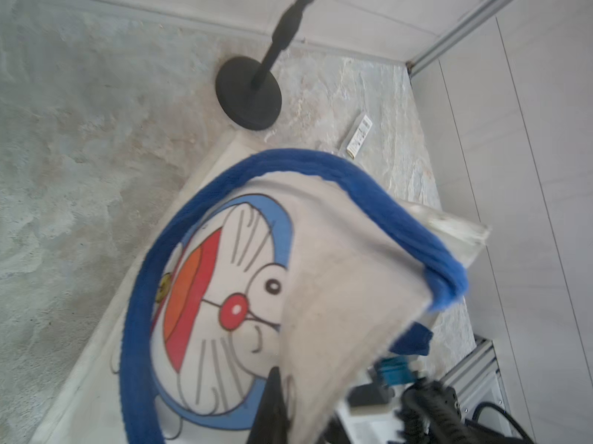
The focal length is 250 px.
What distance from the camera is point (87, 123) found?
0.291m

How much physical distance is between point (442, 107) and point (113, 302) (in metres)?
0.785

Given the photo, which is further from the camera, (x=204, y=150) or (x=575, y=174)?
(x=575, y=174)

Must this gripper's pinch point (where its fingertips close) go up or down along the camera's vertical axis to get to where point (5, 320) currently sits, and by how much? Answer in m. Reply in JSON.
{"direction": "down", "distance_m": 0.038}

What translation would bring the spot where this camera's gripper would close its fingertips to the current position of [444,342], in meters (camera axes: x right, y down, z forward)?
(0.344, 0.208, 0.490)

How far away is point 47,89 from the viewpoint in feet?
0.906

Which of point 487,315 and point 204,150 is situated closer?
point 204,150

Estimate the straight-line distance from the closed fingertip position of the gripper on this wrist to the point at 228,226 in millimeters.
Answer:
81

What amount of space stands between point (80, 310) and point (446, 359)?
2.258 ft

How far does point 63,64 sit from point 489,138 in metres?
0.785

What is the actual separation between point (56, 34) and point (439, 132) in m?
0.763

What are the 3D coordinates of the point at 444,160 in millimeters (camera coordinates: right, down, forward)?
(384, -149, 679)

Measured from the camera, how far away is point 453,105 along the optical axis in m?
0.643

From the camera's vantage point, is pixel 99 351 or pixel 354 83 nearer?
pixel 99 351

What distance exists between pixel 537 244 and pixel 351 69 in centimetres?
53.6

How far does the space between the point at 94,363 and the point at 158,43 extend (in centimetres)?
39.6

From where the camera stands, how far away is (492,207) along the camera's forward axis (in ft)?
2.031

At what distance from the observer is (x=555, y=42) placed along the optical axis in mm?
498

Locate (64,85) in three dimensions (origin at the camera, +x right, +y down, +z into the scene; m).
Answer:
(-0.276, -0.153, 0.285)

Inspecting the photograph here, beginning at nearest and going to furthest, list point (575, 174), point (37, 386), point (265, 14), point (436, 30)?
1. point (37, 386)
2. point (265, 14)
3. point (575, 174)
4. point (436, 30)

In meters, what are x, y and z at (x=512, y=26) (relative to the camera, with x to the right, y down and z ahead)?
(0.434, -0.371, 0.541)

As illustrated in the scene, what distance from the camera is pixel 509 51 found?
55.1 centimetres

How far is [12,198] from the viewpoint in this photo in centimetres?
24.6

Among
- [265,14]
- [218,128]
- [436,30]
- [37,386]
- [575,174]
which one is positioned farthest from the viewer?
[436,30]

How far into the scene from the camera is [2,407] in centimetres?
21.8

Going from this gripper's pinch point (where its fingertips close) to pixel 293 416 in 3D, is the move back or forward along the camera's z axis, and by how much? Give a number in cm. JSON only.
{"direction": "back", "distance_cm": 2.7}

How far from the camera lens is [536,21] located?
511 millimetres
